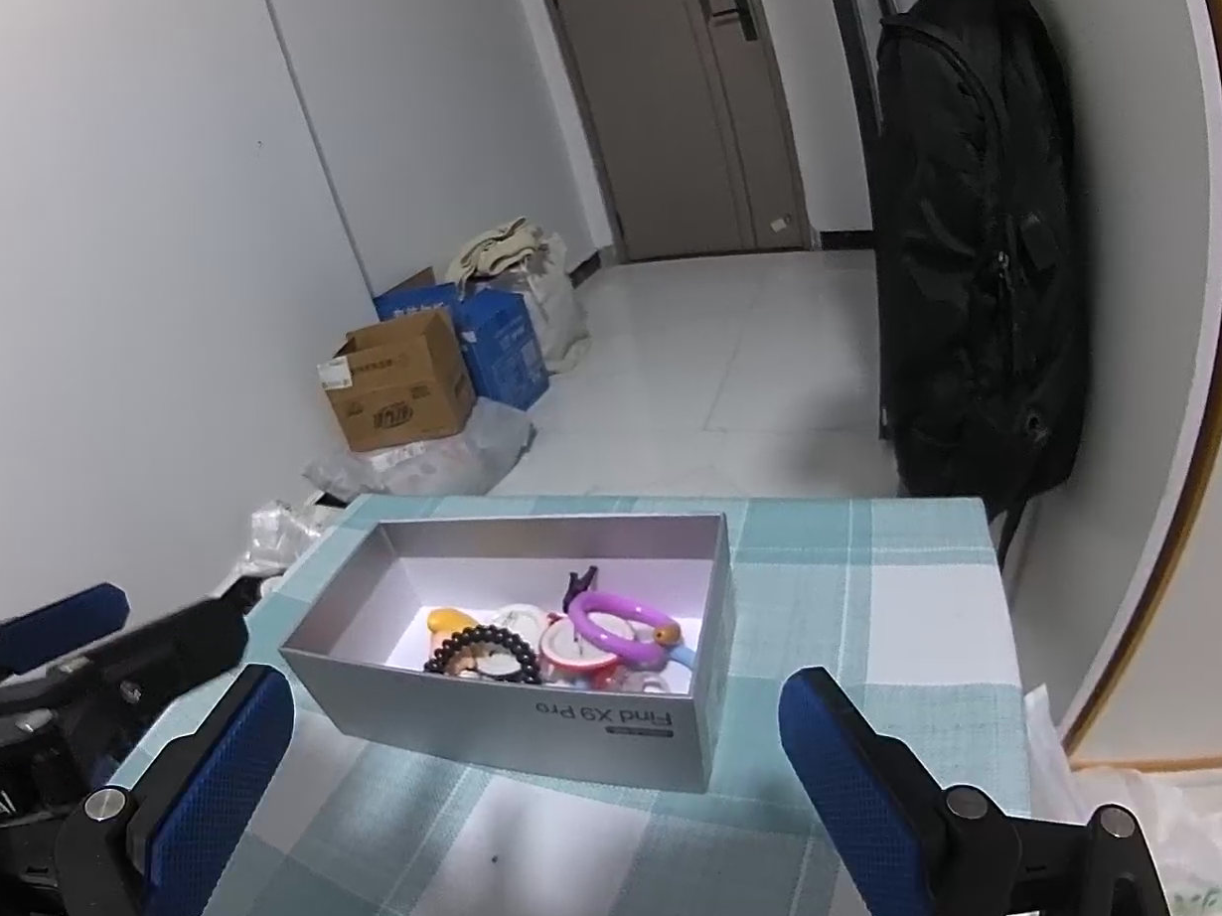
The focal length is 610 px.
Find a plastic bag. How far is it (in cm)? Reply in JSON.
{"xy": [464, 463], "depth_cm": 119.2}
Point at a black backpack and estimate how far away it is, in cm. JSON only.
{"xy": [983, 297], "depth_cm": 32.3}
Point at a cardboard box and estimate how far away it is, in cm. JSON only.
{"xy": [492, 319], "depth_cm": 136.9}
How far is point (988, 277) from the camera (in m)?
0.31
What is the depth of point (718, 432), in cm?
122.0
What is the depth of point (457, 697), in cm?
21.5
